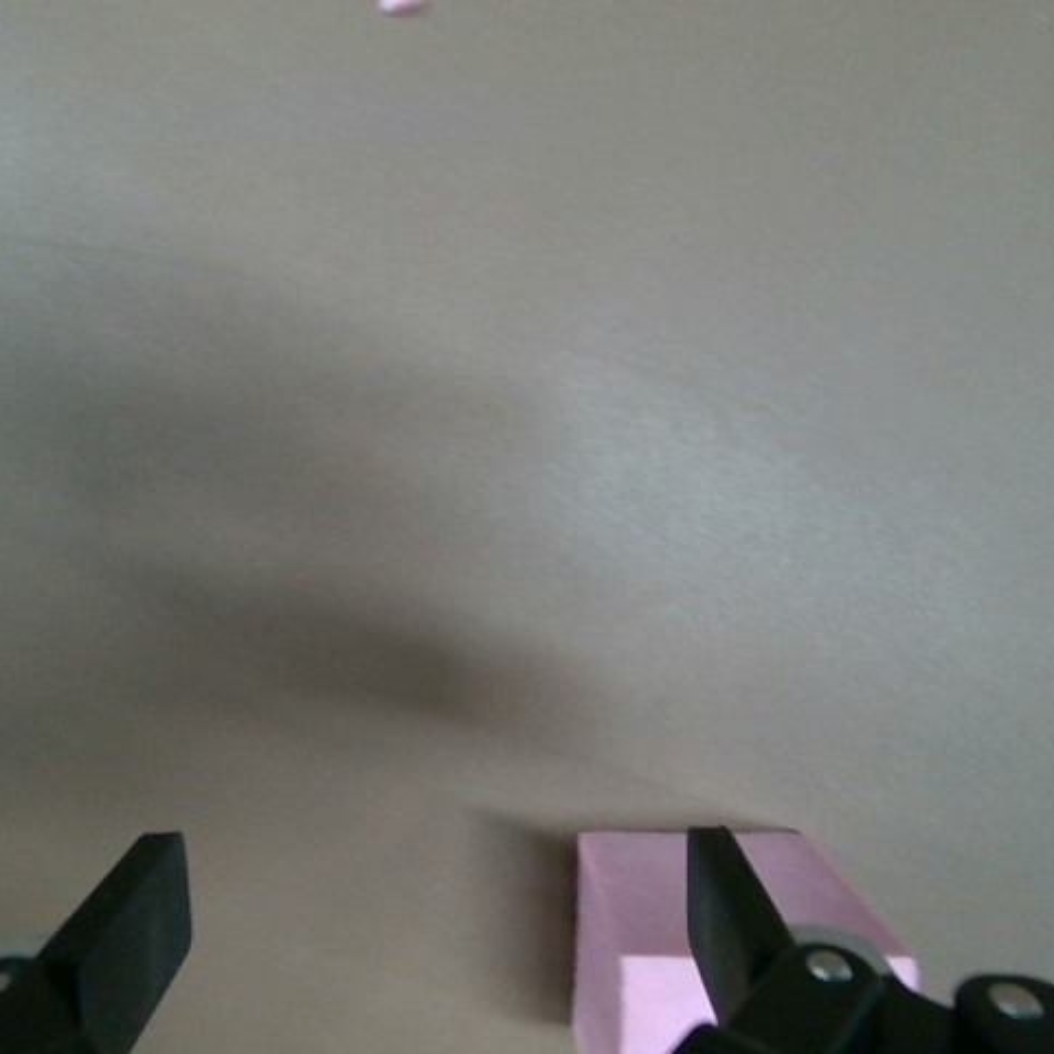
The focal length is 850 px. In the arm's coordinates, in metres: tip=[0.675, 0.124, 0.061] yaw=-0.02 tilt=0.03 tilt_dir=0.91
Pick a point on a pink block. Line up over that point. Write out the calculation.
Pink block: at (637, 993)
Where the gripper would land: (447, 733)
Error right in the picture ≈ 0.041 m
Error up in the picture ≈ -0.038 m
Picture right, in the arm's axes = (cos(yaw), sin(yaw)) = (cos(-0.02), sin(-0.02)) = (1.000, -0.020)
Picture up, in the arm's axes = (-sin(yaw), cos(yaw)) = (0.020, 1.000)
Move = error right × picture right + error up × picture up = 0.041 × (1.000, -0.020) + (-0.038) × (0.020, 1.000) = (0.040, -0.039) m
Goal = tip + move = (0.675, 0.124) + (0.040, -0.039) = (0.715, 0.085) m
Distance to move = √(0.040² + (-0.039)²) = 0.056 m
Lined up before moving (within 0.02 m)? 0.056 ≥ 0.02, so no
